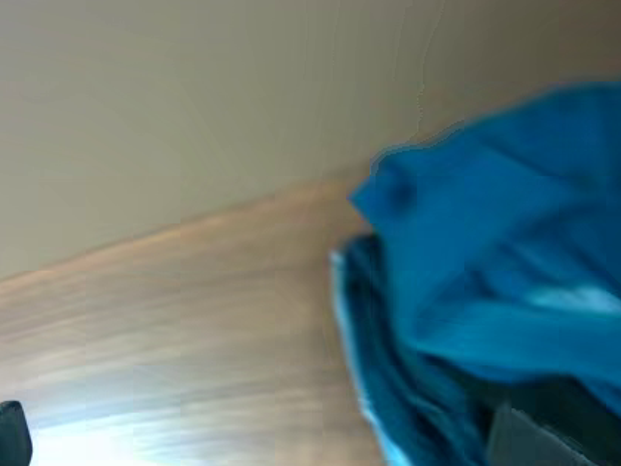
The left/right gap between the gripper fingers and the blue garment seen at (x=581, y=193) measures 16.8 cm right.
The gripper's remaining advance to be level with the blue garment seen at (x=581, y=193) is 17.7 cm.
